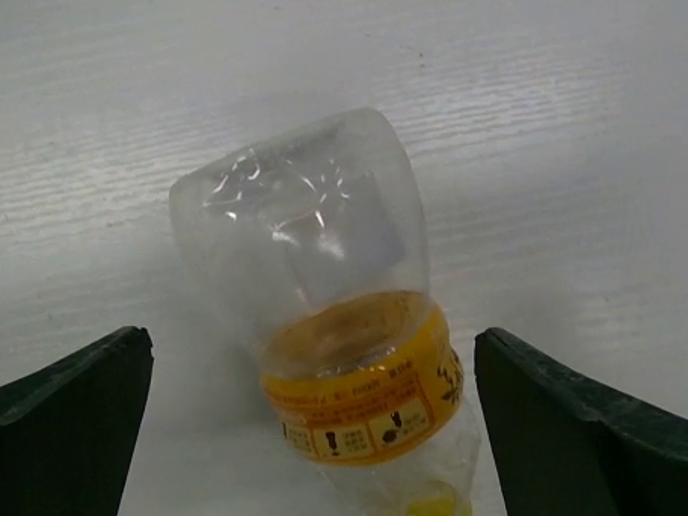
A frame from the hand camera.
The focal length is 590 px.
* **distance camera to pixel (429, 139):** 201mm
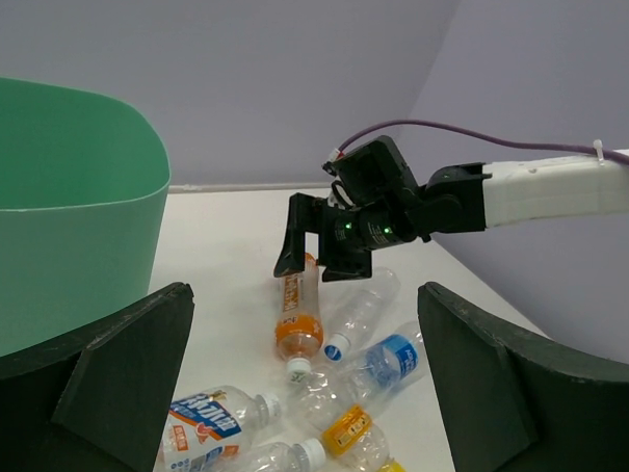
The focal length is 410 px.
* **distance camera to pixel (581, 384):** 55mm
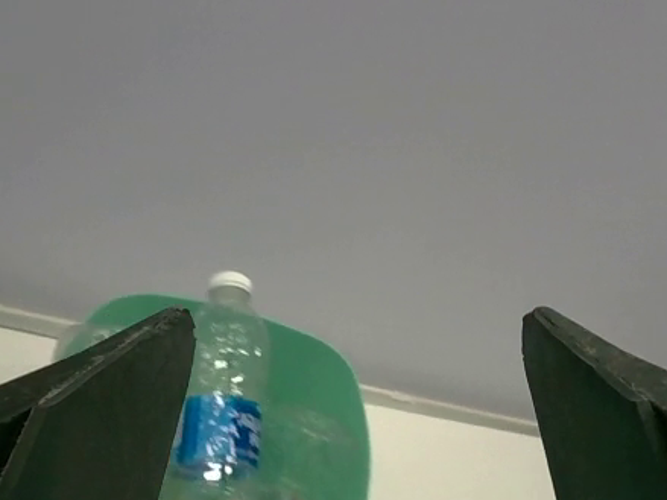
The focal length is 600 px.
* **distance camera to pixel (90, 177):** 671mm
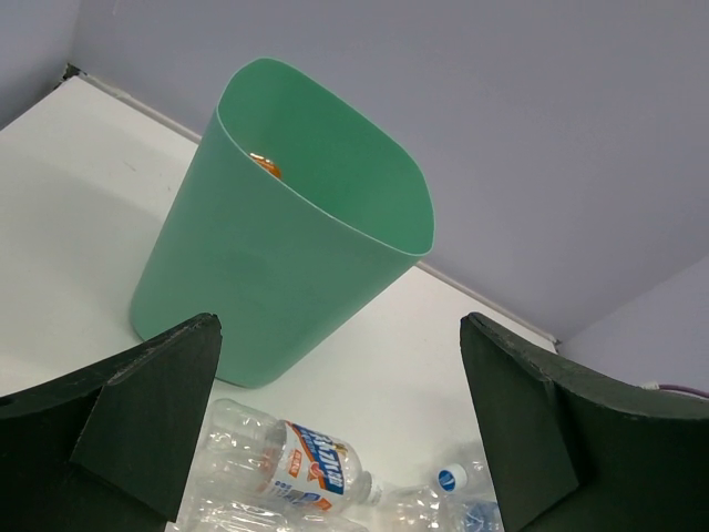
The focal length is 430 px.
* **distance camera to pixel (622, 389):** 81mm
